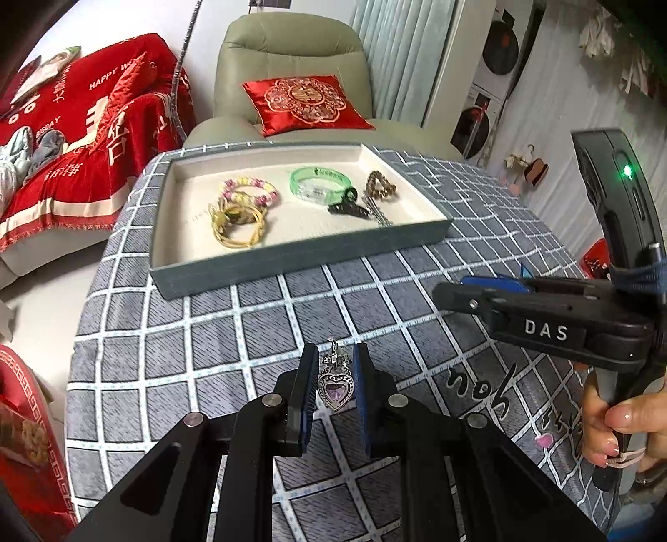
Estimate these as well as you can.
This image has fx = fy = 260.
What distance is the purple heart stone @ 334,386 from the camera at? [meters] 0.123 m
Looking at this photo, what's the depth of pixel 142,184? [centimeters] 25.6 cm
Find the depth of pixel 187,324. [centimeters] 16.0 cm
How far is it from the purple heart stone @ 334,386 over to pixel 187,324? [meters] 0.114 m
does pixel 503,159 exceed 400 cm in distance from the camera no
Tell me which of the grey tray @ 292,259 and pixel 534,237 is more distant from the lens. pixel 534,237
